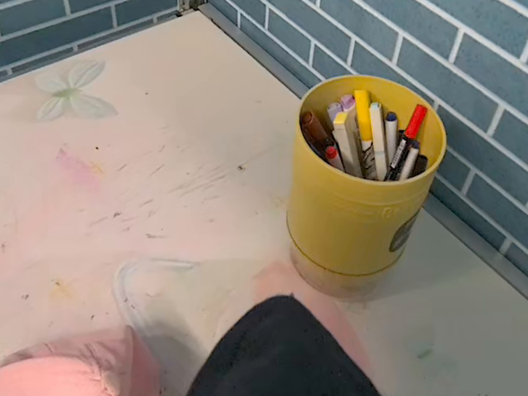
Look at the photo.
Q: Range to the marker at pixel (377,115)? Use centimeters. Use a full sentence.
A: The marker at pixel (377,115) is at a depth of 45.3 cm.
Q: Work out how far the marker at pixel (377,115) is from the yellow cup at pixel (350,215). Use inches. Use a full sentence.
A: Taking depth into account, the marker at pixel (377,115) and the yellow cup at pixel (350,215) are 3.5 in apart.
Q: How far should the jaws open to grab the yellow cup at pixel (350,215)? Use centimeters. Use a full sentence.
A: Width-wise, the yellow cup at pixel (350,215) comes in at 10.2 cm.
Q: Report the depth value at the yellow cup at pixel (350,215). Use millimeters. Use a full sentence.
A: The yellow cup at pixel (350,215) lies at roughly 410 mm from the camera.
